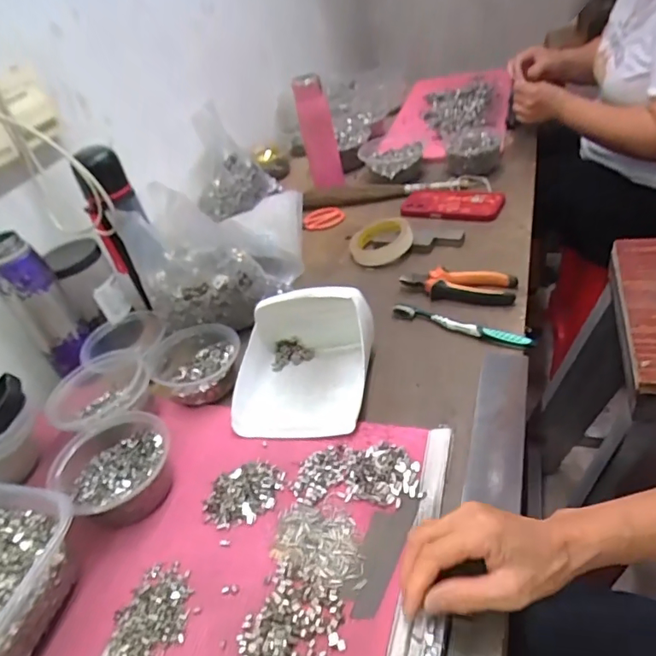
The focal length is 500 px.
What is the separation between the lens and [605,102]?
41.66 inches

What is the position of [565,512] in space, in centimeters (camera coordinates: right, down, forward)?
(18.5, 14.4, 39.1)

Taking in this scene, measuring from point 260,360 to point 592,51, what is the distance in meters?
1.129

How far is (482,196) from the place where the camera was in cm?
85.1

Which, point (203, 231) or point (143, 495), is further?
point (203, 231)

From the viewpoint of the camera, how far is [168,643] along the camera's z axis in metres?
0.401

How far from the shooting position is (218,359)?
640 mm

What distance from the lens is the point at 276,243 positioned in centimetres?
77.5

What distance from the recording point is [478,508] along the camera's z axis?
36.7 centimetres

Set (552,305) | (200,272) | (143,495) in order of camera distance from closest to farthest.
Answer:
1. (143,495)
2. (200,272)
3. (552,305)

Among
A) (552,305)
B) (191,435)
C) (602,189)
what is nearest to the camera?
(191,435)

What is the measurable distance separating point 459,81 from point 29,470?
130.1 cm

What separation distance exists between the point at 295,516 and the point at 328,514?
3.0 cm

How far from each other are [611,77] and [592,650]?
104.4 centimetres

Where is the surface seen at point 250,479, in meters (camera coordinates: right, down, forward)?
(-0.075, 0.148, 0.490)

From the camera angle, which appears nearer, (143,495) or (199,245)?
(143,495)

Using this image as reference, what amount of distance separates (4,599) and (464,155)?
909mm

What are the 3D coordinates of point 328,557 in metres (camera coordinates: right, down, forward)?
(0.000, 0.195, 0.427)

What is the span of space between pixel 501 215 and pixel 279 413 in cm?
49.2

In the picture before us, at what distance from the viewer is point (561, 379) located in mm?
948

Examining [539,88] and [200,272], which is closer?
[200,272]

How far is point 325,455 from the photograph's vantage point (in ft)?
1.654

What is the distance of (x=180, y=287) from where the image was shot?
62.3 cm
